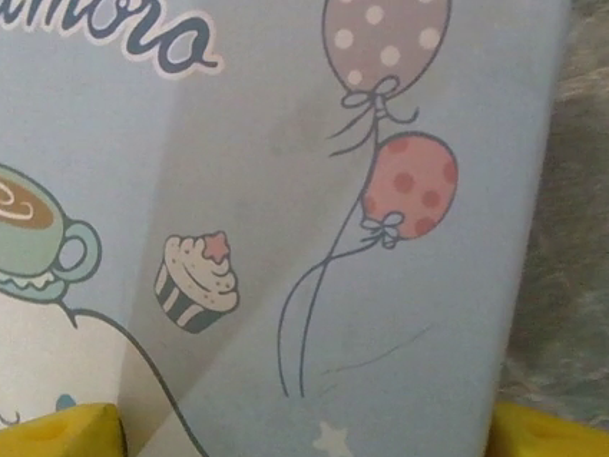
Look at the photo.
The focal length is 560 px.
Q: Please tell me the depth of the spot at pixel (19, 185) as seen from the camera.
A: 9.3 centimetres
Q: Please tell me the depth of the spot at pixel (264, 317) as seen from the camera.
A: 8.2 centimetres
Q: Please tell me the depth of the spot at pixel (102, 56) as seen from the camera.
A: 8.6 centimetres
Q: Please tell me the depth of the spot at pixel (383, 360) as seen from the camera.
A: 7.8 centimetres
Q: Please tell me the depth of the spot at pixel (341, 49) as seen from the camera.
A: 7.6 centimetres
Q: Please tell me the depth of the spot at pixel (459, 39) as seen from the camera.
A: 7.2 centimetres
